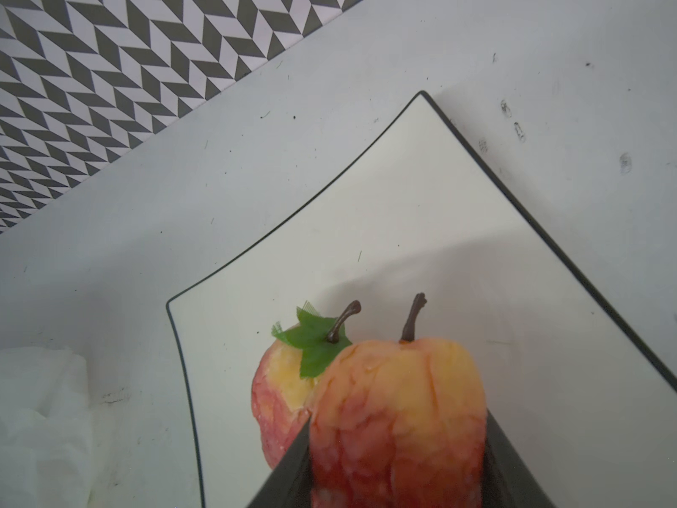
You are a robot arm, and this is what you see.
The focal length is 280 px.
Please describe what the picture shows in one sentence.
The picture shows two red and yellow stemmed fruits, one with a green leaf and the other between dark gripper fingers, over a white dark-rimmed plate on a pale surface, with a geometric black-and-white pattern in the upper left corner.
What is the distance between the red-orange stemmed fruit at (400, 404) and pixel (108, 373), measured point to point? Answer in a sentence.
The estimated distance from pixel (108, 373) to the red-orange stemmed fruit at (400, 404) is 29 centimetres.
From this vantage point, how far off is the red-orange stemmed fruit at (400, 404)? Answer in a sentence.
The camera is separated from the red-orange stemmed fruit at (400, 404) by 7 centimetres.
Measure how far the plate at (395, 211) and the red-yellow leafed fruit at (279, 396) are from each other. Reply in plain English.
Straight-line distance, the plate at (395, 211) to the red-yellow leafed fruit at (279, 396): 11 centimetres.
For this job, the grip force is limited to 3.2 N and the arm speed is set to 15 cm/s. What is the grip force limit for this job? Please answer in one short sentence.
The grip force limit is 3.2 N.
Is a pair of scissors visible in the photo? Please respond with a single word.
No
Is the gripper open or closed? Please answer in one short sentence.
The gripper is partly open, with its dark fingers on either side of a fruit.
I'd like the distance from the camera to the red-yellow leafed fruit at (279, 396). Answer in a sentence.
The camera sees the red-yellow leafed fruit at (279, 396) at a depth of 11 centimetres.
